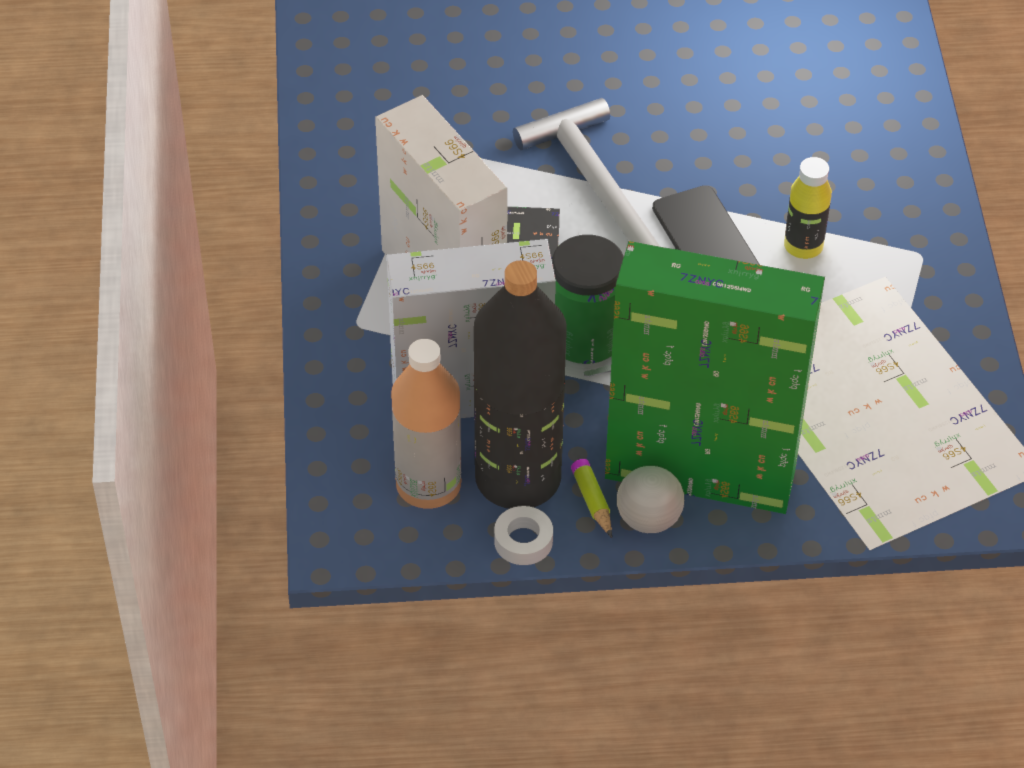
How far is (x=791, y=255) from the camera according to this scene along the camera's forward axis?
2.78 metres

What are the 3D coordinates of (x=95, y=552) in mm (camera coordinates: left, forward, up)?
(590, 3617, -239)

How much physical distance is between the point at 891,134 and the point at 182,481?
94.1cm

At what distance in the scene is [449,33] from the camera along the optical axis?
2.99 m

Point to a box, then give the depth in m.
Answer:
(434, 185), 2.563 m

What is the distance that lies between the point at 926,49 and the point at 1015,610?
3.093ft

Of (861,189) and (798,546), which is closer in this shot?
(798,546)

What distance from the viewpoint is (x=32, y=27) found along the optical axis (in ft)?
14.07

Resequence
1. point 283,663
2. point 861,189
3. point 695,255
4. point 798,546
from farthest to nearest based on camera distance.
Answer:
point 283,663, point 861,189, point 798,546, point 695,255

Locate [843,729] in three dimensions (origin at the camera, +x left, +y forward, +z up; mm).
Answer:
(-447, 3443, -466)

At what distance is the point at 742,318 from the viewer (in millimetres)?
2347

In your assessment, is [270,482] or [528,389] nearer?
[528,389]

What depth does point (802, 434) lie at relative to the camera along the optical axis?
2624 millimetres

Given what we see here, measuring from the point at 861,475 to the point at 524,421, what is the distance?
375 mm

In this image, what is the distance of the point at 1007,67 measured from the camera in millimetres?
4242

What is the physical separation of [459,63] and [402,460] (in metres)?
0.63

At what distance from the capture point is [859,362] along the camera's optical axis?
268.4 cm

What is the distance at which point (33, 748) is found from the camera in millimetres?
3417
